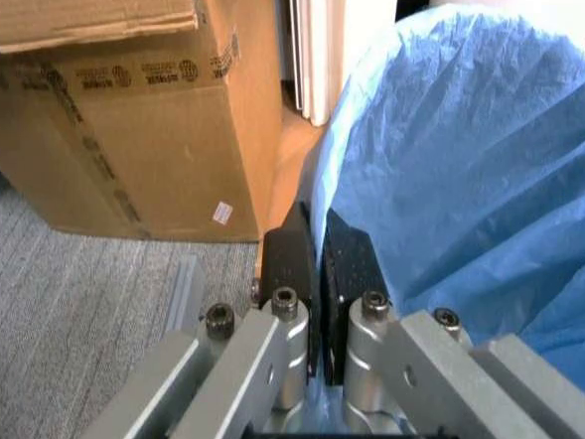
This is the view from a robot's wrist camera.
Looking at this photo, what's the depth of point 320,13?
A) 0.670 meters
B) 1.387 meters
A
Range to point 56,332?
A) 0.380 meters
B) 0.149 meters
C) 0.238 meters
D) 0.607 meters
D
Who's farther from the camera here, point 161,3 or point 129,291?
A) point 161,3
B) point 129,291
B
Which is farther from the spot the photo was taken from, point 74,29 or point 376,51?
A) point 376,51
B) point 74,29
B
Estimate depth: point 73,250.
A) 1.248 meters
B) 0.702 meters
B
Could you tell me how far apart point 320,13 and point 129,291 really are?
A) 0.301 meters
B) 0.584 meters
B
